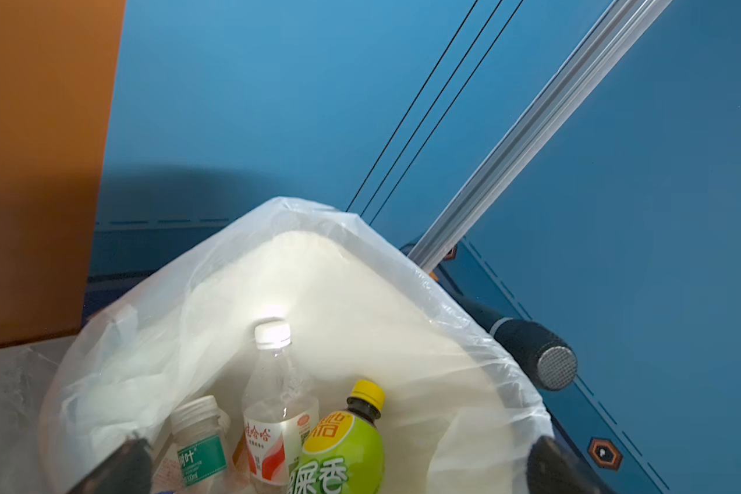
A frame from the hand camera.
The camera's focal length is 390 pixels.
Which horizontal direction in the frame leads the white cap near (272, 336) to the bin near (400, 258)? Return JSON. Answer: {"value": "right"}
The yellow cap near (368, 394) doesn't move. Which direction in the frame, up or down, does the bin near (400, 258) have to travel to reach it? Return JSON. Answer: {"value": "down"}
For the bin near (400, 258) to reach the white cap near (272, 336), which vertical direction in the image does it need to move? Return JSON. Answer: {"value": "down"}
